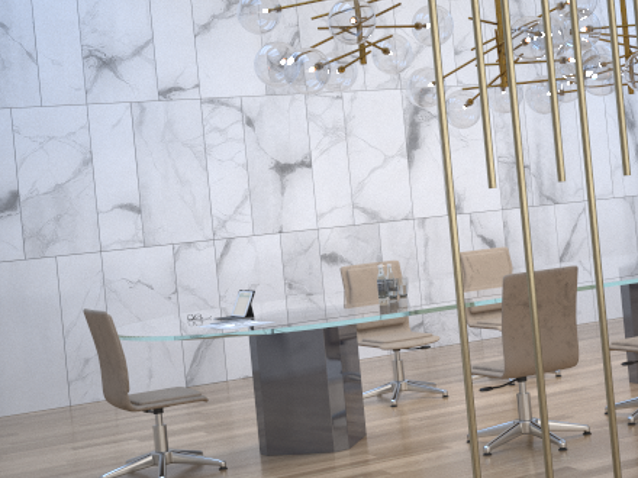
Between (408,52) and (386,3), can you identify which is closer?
(408,52)

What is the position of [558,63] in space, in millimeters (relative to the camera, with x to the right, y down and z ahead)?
(1522, -1118, 8039)

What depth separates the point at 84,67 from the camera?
11013 mm

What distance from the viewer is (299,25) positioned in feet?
38.7

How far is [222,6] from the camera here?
11.5m

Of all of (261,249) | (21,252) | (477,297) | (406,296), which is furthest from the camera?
(261,249)

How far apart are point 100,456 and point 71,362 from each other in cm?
267

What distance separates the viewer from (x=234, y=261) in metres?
11.5

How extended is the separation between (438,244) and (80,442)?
4.53 meters

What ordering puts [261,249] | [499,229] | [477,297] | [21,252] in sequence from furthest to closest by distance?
[499,229]
[261,249]
[21,252]
[477,297]

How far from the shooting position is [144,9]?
1123cm

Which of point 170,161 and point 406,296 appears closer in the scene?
point 406,296

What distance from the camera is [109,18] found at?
11099 mm

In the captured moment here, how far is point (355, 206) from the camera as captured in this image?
1201cm

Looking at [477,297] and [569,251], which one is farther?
[569,251]

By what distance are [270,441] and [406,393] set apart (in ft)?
6.91

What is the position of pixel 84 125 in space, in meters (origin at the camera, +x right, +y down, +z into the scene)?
(-1.96, -0.96, 11.00)

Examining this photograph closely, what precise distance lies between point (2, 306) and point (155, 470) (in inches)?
137

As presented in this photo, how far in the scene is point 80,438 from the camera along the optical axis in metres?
9.22

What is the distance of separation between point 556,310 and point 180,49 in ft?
17.6

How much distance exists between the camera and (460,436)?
7.72m

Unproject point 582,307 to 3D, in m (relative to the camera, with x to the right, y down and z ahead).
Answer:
(2.69, 0.71, 13.02)

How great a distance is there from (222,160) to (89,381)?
2225 millimetres
